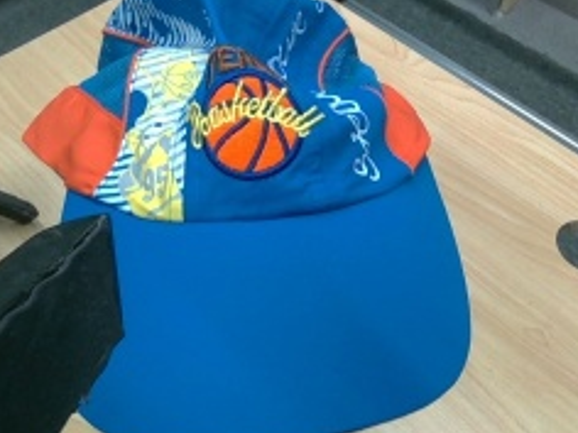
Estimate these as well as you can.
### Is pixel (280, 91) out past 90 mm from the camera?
Yes

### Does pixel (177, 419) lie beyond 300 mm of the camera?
No

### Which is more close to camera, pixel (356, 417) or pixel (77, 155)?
Pixel (356, 417), I think.

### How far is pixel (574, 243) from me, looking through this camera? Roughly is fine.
About 444 mm.

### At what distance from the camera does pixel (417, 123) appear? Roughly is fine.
I'd say 237 mm.

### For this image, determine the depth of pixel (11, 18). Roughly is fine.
It's roughly 1525 mm from the lens.

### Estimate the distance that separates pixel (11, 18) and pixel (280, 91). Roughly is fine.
Approximately 1650 mm.

